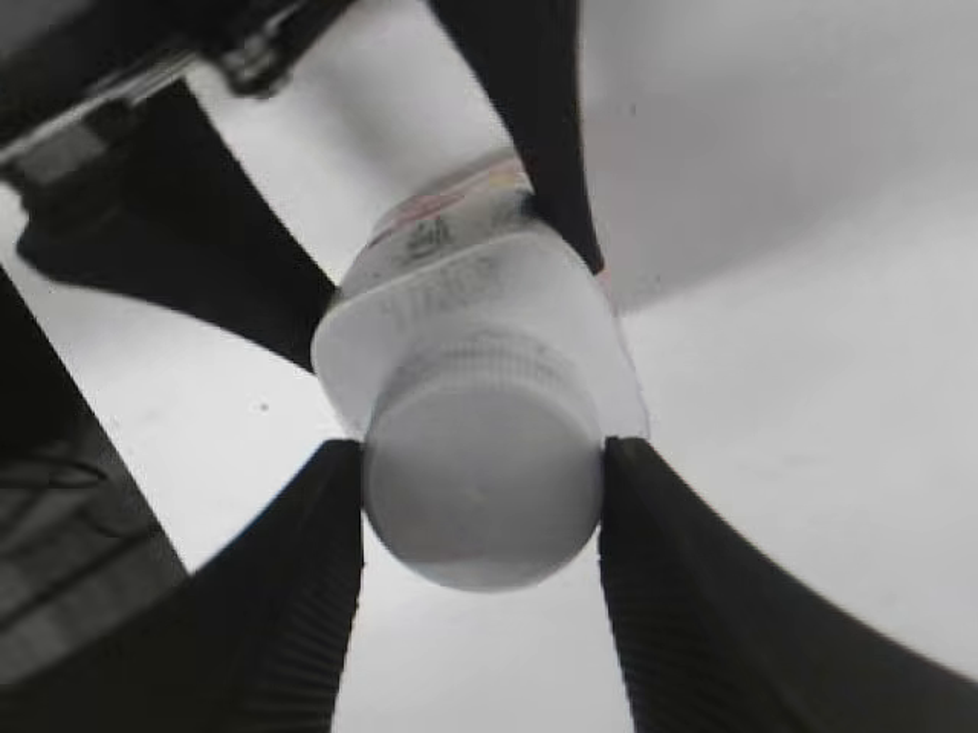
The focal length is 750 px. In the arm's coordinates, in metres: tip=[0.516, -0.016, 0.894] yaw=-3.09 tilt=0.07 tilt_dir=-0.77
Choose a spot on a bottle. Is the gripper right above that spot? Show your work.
Bottle: at (469, 358)
Where the gripper would land: (485, 495)
Gap right in the picture ≈ -0.003 m
Gap up in the picture ≈ 0.024 m
Picture right, in the arm's axes = (cos(yaw), sin(yaw)) = (cos(-3.09), sin(-3.09)) = (-0.999, -0.052)
Picture up, in the arm's axes = (-sin(yaw), cos(yaw)) = (0.052, -0.999)
Move = gap right × picture right + gap up × picture up = -0.003 × (-0.999, -0.052) + 0.024 × (0.052, -0.999) = (0.004, -0.024) m
Target = tip + move = (0.516, -0.016) + (0.004, -0.024) = (0.520, -0.040) m
Distance to move = √(0.004² + (-0.024)²) = 0.024 m
Lined up (within 0.02 m)? 0.024 ≥ 0.02, so no
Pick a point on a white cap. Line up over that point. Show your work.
White cap: at (483, 461)
Where the gripper would land: (485, 495)
Gap right in the picture ≈ 0.000 m
Gap up in the picture ≈ 0.012 m
Picture right, in the arm's axes = (cos(yaw), sin(yaw)) = (cos(-3.09), sin(-3.09)) = (-0.999, -0.052)
Picture up, in the arm's axes = (-sin(yaw), cos(yaw)) = (0.052, -0.999)
Move = gap right × picture right + gap up × picture up = 0.000 × (-0.999, -0.052) + 0.012 × (0.052, -0.999) = (0.001, -0.012) m
Target = tip + move = (0.516, -0.016) + (0.001, -0.012) = (0.517, -0.028) m
Distance to move = √(0.001² + (-0.012)²) = 0.012 m
Lined up to begin with (within 0.02 m)? 0.012 < 0.02, so yes
